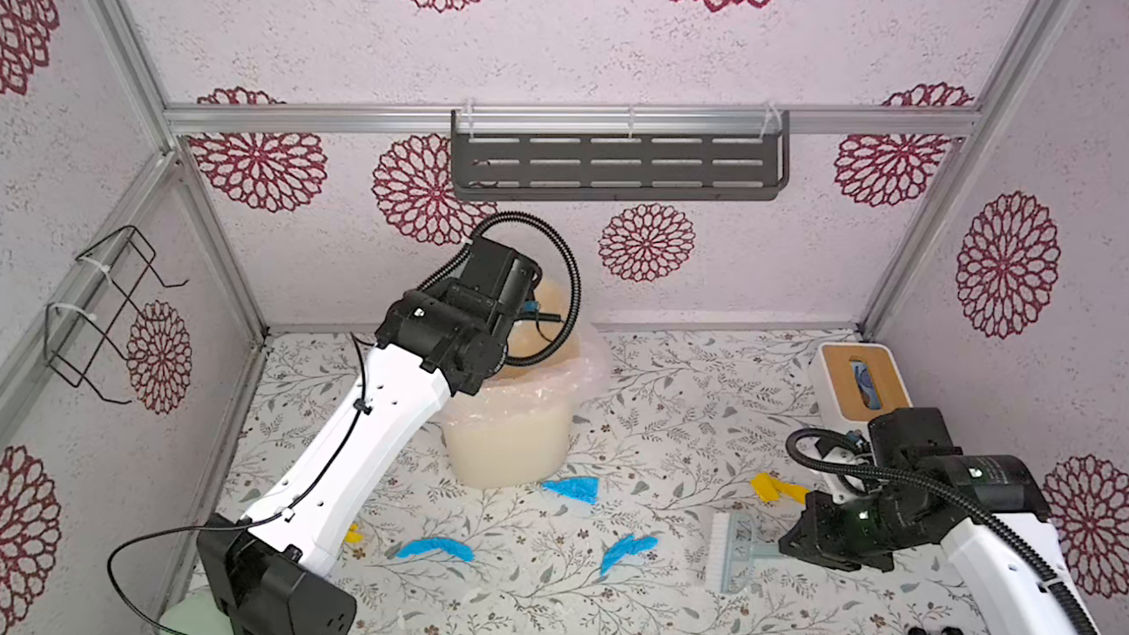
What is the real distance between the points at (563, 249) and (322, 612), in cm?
37.2
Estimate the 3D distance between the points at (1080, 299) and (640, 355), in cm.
62.9
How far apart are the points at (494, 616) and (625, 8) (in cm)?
82.7
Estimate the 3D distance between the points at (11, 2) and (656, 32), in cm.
74.2
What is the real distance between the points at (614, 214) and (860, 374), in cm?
50.8
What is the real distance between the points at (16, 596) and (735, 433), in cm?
99.0
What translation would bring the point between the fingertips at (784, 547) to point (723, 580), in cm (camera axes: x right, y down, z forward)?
-4.9, 6.1, 7.6
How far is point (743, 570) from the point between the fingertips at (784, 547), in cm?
19.5
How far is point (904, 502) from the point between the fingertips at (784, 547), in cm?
22.3
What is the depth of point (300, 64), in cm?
89.6
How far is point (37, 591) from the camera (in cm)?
73.3
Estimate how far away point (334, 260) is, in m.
1.156
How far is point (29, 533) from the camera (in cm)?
72.4
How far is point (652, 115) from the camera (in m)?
0.940
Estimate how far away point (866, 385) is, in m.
1.099
